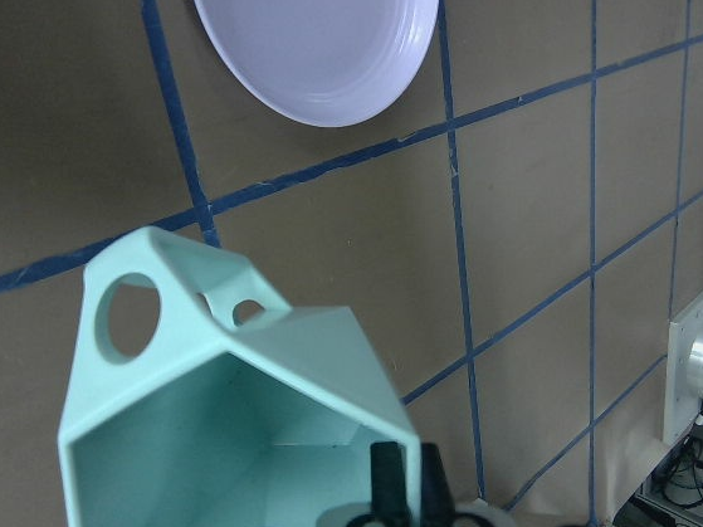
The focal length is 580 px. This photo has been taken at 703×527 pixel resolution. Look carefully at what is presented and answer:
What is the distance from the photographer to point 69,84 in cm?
31.2

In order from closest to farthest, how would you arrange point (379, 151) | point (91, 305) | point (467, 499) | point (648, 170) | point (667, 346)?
point (91, 305), point (379, 151), point (467, 499), point (648, 170), point (667, 346)

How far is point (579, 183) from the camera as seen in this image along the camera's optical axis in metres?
0.673

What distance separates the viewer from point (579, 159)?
66.3 centimetres

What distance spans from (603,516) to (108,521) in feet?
3.229

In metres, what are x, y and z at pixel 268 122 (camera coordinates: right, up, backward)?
(-0.056, 0.095, -0.394)

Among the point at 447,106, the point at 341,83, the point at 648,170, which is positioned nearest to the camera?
the point at 341,83

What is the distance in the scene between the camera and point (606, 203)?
0.726m

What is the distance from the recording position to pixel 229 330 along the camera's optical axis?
12.9 cm

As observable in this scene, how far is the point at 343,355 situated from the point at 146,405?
5.3 cm

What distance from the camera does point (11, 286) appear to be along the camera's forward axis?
31.4cm

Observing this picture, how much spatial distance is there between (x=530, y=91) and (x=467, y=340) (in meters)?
0.256

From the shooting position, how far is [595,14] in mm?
624

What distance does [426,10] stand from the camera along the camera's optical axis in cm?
43.5

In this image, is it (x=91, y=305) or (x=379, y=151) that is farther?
(x=379, y=151)

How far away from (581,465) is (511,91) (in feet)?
1.870

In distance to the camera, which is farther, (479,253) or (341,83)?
(479,253)

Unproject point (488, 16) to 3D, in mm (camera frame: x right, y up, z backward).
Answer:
(121, 217, -514)

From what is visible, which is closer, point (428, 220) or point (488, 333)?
point (428, 220)

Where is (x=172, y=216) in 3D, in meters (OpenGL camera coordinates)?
(-0.111, 0.029, -0.364)

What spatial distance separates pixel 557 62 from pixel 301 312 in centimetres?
52.0

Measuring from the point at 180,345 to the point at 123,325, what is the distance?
257 millimetres

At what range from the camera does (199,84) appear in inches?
14.06
